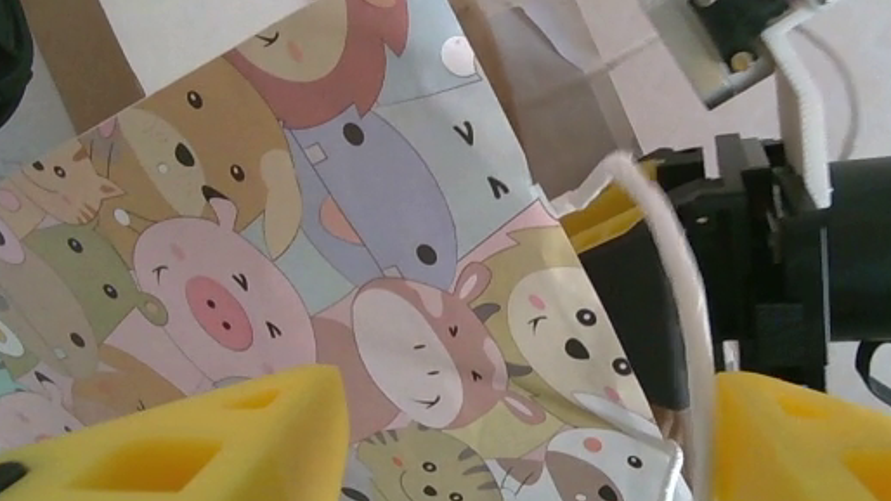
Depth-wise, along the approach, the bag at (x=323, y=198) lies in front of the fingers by 8.1 cm.
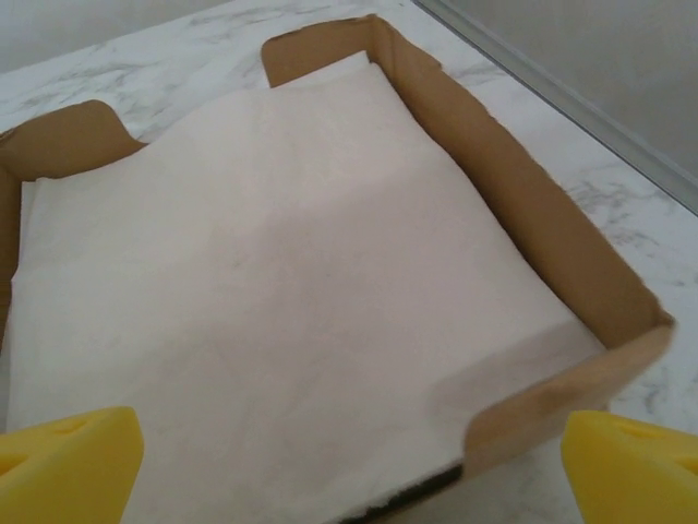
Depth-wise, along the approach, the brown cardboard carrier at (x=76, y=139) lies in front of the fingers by 15.2 cm.
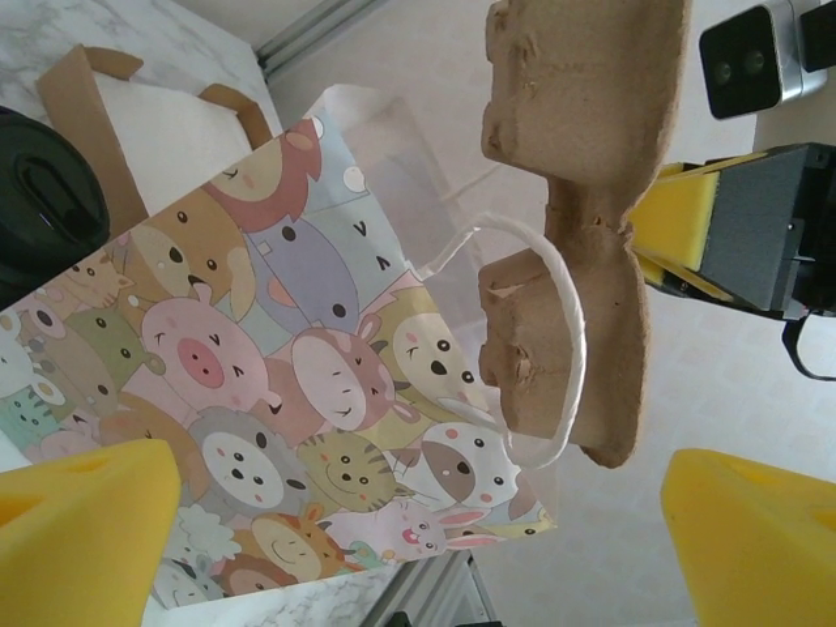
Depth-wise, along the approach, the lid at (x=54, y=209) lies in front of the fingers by 16.8 cm.
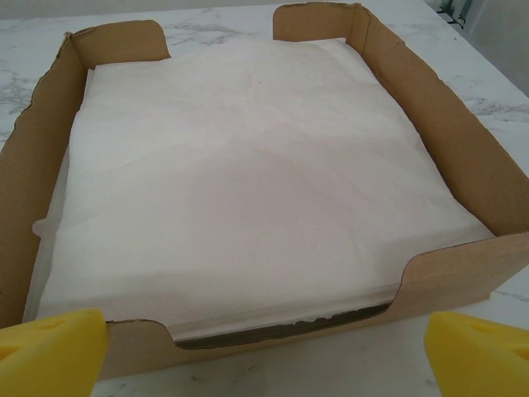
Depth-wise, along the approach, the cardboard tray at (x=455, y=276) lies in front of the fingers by 2.6 cm.
